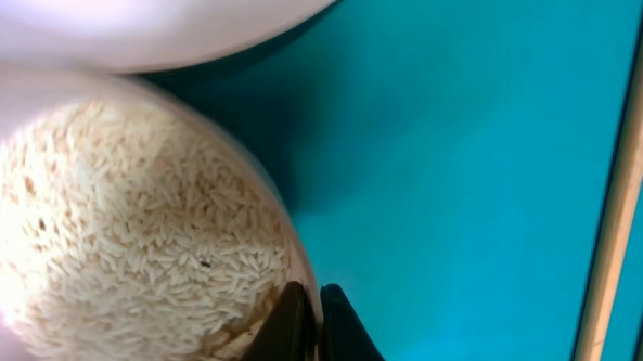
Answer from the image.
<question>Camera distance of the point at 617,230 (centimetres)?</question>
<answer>Looks like 12.7cm.</answer>
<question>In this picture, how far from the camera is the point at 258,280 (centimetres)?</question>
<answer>Close to 10.7cm.</answer>
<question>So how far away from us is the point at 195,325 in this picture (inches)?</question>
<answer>4.3in, roughly.</answer>
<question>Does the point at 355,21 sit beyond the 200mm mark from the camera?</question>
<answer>no</answer>
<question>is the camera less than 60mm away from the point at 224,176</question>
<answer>no</answer>
